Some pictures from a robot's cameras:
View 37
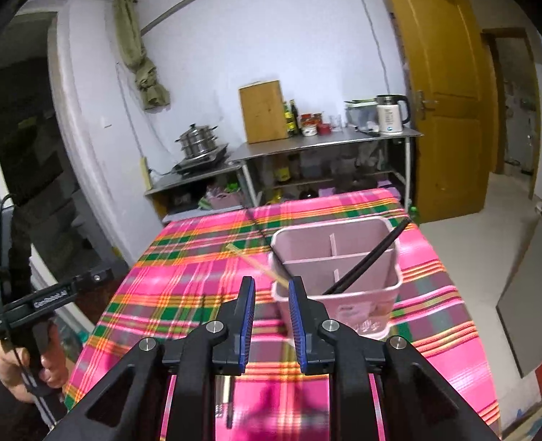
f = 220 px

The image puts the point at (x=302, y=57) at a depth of 1.28 m.
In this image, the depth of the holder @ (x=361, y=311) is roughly 0.23 m.
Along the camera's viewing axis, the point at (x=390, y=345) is 0.06 m out.
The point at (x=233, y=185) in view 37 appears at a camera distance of 1.39 m.
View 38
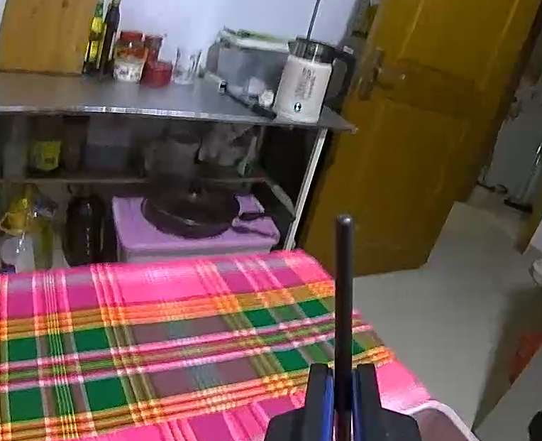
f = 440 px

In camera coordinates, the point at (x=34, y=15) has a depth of 1.13 m.
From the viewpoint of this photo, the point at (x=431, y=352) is 1.61 m away.
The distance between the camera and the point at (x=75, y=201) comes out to 1.48 m.
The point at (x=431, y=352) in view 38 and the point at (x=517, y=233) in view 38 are 2.01 m apart.
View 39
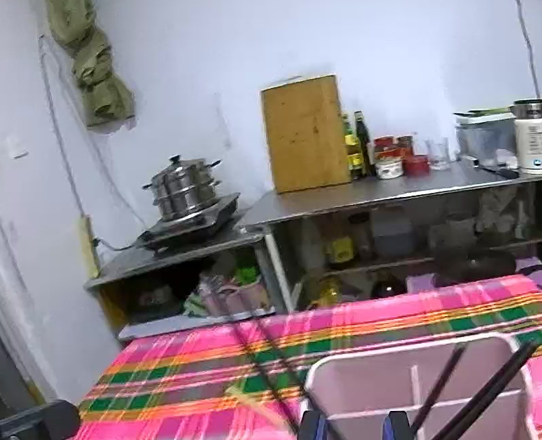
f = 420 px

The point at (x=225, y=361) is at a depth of 0.61 m.
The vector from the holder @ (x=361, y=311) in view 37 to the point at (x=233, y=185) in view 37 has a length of 1.25 m.
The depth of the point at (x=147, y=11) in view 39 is 1.69 m.
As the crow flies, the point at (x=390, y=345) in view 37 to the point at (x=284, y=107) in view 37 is 1.64 m.
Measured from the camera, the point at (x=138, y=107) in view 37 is 1.31 m away.
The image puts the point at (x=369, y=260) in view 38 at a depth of 1.95 m.
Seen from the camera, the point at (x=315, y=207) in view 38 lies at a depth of 1.62 m.
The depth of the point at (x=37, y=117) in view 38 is 1.22 m.
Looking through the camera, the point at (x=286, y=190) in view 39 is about 1.72 m away.
